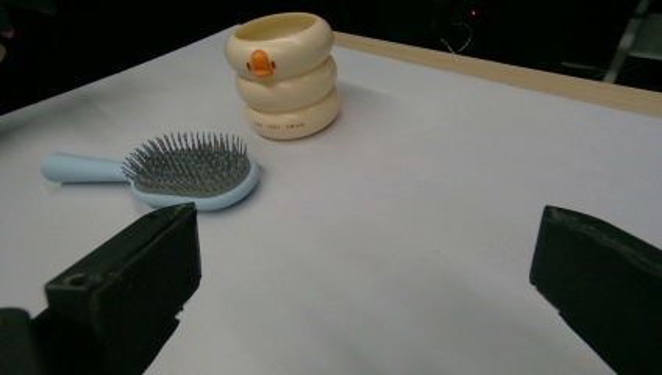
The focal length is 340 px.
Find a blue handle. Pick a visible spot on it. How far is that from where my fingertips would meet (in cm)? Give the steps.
Where the fingertips would meet: at (357, 207), depth ≈ 11.2 cm
Blue handle: at (69, 167), depth ≈ 32.4 cm
Forward = object depth - fingertip depth = 32.4 - 11.2 = 21.2 cm
Right of the fingertips ≈ -26.0 cm
Down from the fingertips ≈ -2.5 cm
Distance = √(forward² + right² + down²) = √(21.2² + (-26.0)² + (-2.5)²) = 33.6 cm
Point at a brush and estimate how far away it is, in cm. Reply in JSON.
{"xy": [189, 167], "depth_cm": 28.9}
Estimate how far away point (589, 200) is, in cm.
24.5
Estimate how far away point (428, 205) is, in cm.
26.1
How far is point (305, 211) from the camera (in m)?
0.273
